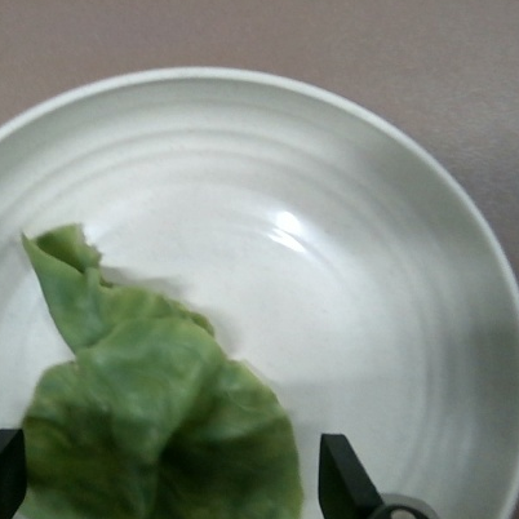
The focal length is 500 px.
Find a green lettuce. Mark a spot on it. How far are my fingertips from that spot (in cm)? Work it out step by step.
Where the fingertips would meet: at (172, 456), depth: about 16.4 cm
Green lettuce: at (162, 449), depth: about 14.8 cm
Ahead = object depth - fingertip depth = 14.8 - 16.4 = -1.6 cm
Right of the fingertips: about -0.2 cm
Down from the fingertips: about -0.8 cm
Straight-line distance = sqrt(ahead^2 + right^2 + down^2) = sqrt((-1.6)^2 + (-0.2)^2 + (-0.8)^2) = 1.8 cm
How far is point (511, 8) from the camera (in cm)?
15.9
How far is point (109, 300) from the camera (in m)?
0.155
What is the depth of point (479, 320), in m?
0.158
